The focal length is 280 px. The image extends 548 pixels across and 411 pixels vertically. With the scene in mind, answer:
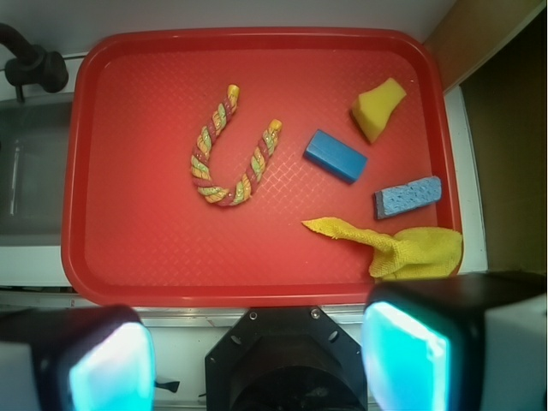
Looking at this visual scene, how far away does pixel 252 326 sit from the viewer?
26.3 centimetres

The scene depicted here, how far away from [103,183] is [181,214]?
0.312 ft

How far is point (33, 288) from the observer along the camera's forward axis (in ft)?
0.99

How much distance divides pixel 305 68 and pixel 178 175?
192 mm

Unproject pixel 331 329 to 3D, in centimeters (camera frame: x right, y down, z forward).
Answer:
(6.7, 11.2, 26.1)

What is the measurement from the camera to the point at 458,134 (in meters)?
0.33

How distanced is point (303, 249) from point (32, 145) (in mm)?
340

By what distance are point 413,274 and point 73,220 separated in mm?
352

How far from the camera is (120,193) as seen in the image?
12.03 inches

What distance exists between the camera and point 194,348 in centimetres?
29.3

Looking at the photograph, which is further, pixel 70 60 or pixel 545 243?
pixel 70 60

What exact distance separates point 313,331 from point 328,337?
0.01 m

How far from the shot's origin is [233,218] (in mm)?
303

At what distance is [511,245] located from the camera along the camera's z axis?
28.1 centimetres

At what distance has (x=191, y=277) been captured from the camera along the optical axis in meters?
0.30

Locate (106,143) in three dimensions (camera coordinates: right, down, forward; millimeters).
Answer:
(-173, -75, 312)

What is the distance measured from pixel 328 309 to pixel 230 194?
156 millimetres

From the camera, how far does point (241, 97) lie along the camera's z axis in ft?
1.05

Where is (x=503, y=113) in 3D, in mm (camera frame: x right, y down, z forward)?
(266, -105, 282)
